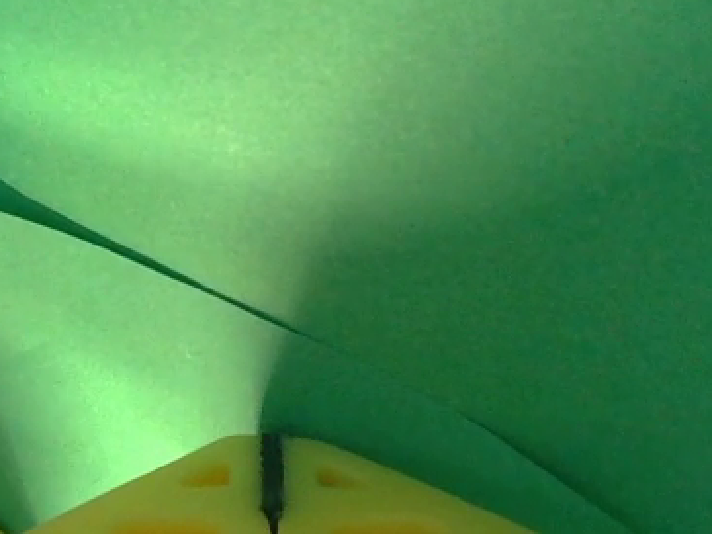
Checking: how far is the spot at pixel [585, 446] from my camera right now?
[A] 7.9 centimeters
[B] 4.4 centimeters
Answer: A
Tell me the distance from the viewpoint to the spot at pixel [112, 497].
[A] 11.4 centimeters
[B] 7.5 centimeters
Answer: B
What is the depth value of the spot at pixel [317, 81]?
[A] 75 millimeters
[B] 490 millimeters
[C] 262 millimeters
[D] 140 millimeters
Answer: A
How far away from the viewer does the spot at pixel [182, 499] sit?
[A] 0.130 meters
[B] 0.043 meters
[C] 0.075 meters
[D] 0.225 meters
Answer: C
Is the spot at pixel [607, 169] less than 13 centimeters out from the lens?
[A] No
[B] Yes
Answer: B
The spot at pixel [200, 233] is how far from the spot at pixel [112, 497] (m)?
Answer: 0.030 meters
